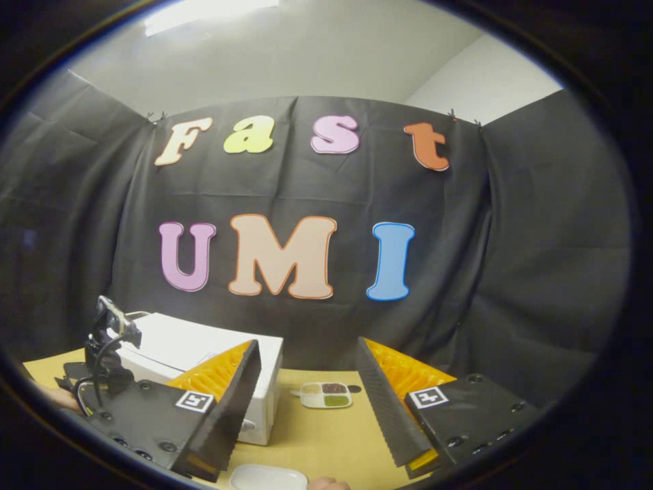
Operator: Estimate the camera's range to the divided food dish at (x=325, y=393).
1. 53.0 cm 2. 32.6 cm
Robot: 1. 53.0 cm
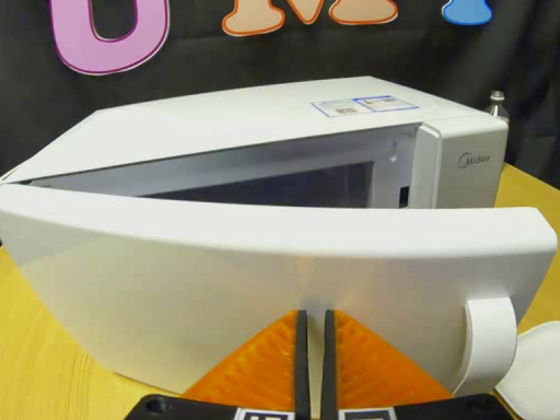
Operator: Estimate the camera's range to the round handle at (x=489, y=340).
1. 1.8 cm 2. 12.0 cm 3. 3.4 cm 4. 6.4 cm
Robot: 2. 12.0 cm
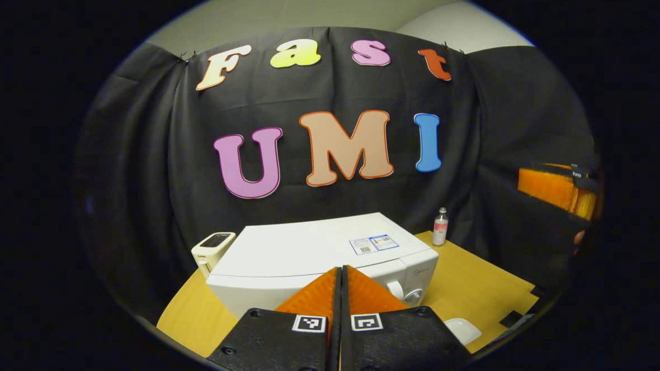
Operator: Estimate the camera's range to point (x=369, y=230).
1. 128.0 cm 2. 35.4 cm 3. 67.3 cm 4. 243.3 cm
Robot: 2. 35.4 cm
